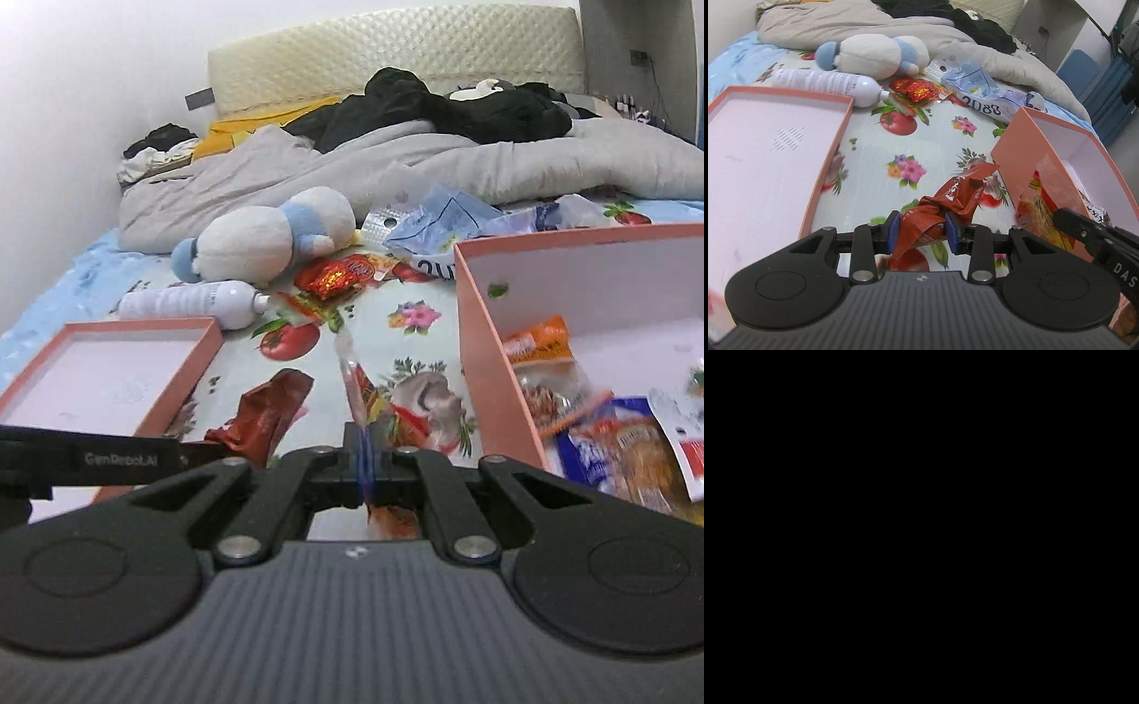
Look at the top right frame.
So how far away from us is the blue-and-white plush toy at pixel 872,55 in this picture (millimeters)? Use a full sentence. The depth at the blue-and-white plush toy at pixel 872,55 is 322 millimeters.
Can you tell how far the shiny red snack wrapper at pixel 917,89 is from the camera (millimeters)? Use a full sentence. The camera is separated from the shiny red snack wrapper at pixel 917,89 by 399 millimeters.
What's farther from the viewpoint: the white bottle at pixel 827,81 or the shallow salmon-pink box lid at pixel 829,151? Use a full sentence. Of the white bottle at pixel 827,81 and the shallow salmon-pink box lid at pixel 829,151, the one farther from the camera is the white bottle.
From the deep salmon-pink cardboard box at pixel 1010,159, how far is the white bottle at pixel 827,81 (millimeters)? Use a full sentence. The white bottle at pixel 827,81 lies at a distance from the deep salmon-pink cardboard box at pixel 1010,159 of about 348 millimeters.
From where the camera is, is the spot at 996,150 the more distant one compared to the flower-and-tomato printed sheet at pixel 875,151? yes
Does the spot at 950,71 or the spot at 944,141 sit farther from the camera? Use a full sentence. Of the spot at 950,71 and the spot at 944,141, the one farther from the camera is the spot at 950,71.
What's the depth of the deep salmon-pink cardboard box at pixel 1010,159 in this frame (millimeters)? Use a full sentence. The distance between the lens and the deep salmon-pink cardboard box at pixel 1010,159 is 328 millimeters.
